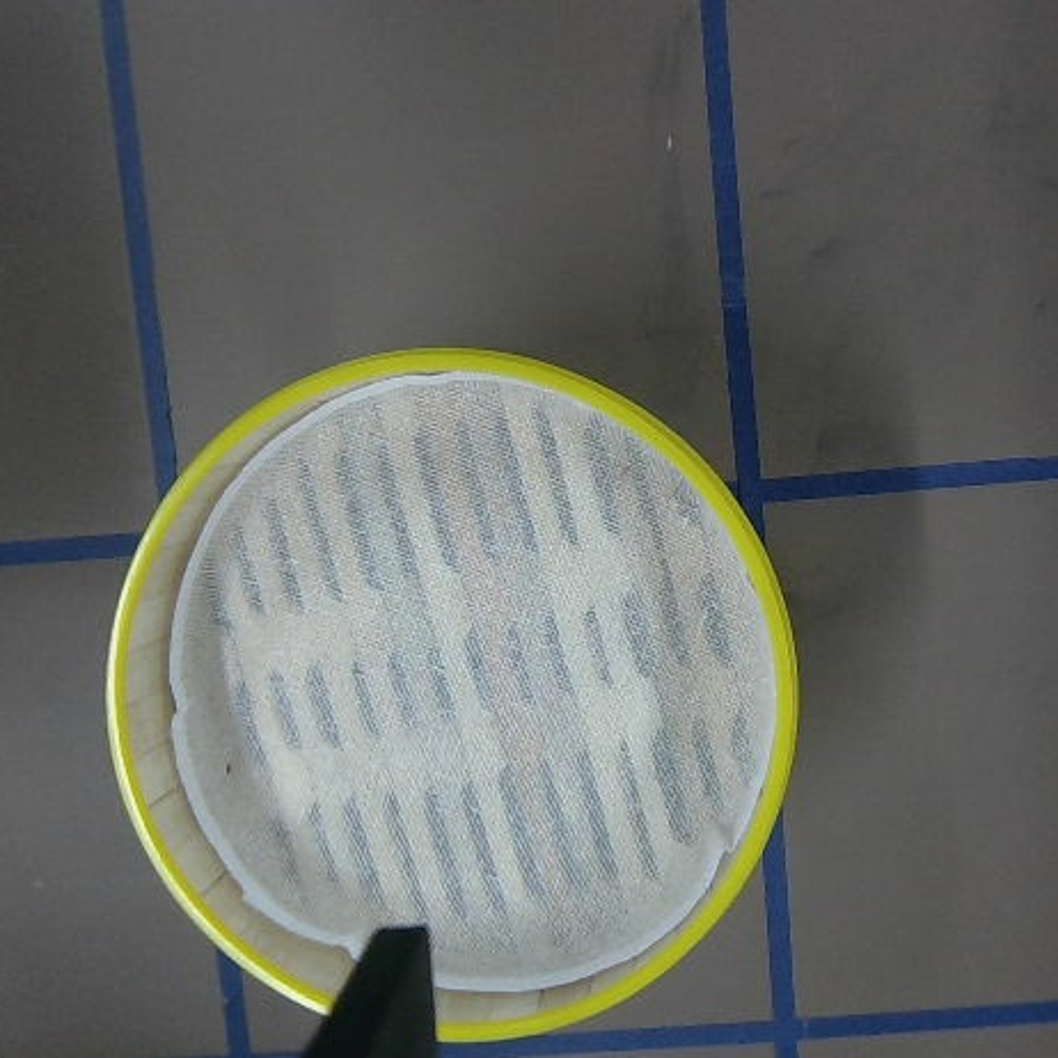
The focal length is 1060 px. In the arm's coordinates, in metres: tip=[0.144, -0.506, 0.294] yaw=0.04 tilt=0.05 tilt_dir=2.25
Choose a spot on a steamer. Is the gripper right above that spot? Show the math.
Steamer: pixel (454, 688)
Where the gripper would land: (724, 686)
Error right in the image ≈ -0.097 m
Error up in the image ≈ -0.002 m
Image right, in the arm's axes = (cos(yaw), sin(yaw)) = (cos(0.04), sin(0.04)) = (0.999, 0.040)
Image up, in the arm's axes = (-sin(yaw), cos(yaw)) = (-0.040, 0.999)
Move = error right × image right + error up × image up = -0.097 × (0.999, 0.040) + (-0.002) × (-0.040, 0.999) = (-0.097, -0.006) m
New position = tip + move = (0.144, -0.506) + (-0.097, -0.006) = (0.047, -0.512) m
Distance to move = √((-0.097)² + (-0.006)²) = 0.097 m
Lined up (within 0.02 m)? 0.097 ≥ 0.02, so no
